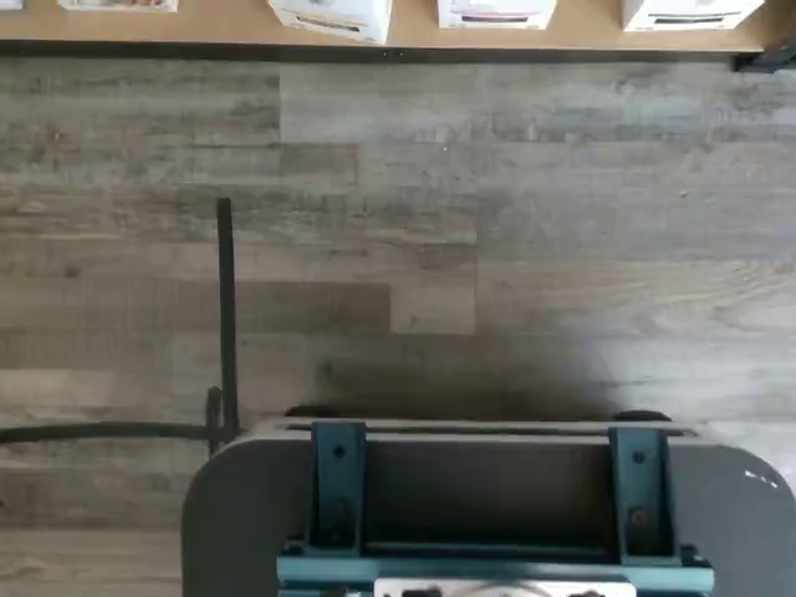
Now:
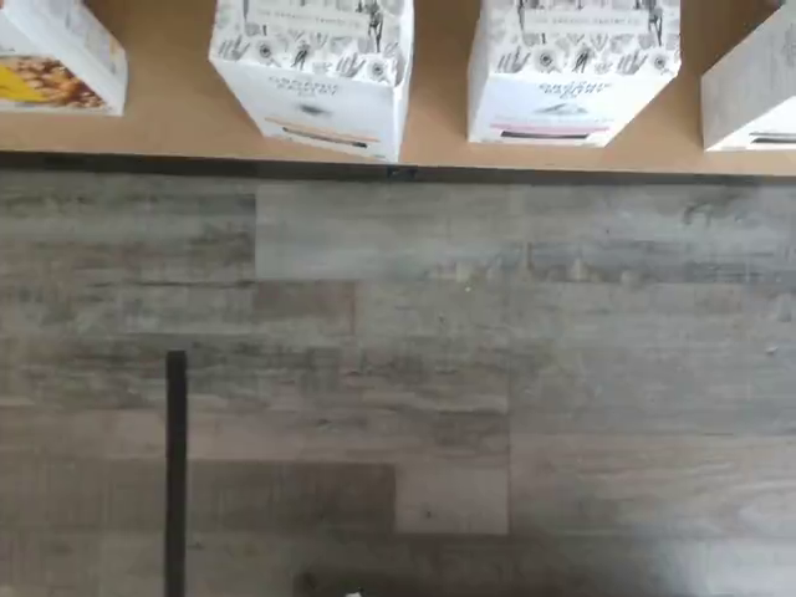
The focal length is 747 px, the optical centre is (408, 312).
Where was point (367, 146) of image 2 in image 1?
[360, 30]
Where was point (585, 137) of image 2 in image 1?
[525, 20]
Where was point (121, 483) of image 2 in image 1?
[186, 297]
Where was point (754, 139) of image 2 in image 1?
[655, 20]
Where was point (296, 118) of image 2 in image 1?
[306, 8]
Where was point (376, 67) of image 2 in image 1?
out of view
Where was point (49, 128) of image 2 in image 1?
[123, 23]
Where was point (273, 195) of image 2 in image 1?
[292, 76]
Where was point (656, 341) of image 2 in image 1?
[591, 187]
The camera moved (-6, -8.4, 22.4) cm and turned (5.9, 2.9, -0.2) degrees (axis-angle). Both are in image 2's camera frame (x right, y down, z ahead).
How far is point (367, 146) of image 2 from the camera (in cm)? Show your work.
In image 1: (360, 30)
Lens distortion: small
With the camera's turn undone = (360, 30) rotated by (-5.9, -2.9, 0.2) degrees = (325, 114)
Disparity in x = 325 - 367 = -42 px
Pixels from centre = 325 - 408 = -83 px
Depth = (focal length × move right - pixels from centre × move ahead) / disparity = (747 × (-6) - (-83) × 22.4) / (-42) = (-4482 - (-1859.2)) / (-42) = -2622.8 / (-42) = 62.4 cm
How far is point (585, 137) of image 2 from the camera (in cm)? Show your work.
In image 1: (525, 20)
Lens distortion: small
With the camera's turn undone = (525, 20) rotated by (-5.9, -2.9, 0.2) degrees = (484, 107)
Disparity in x = 484 - 585 = -101 px
Pixels from centre = 484 - 408 = 76 px
Depth = (focal length × move right - pixels from centre × move ahead) / disparity = (747 × (-6) - 76 × 22.4) / (-101) = (-4482 - 1702.4) / (-101) = -6184.4 / (-101) = 61.2 cm
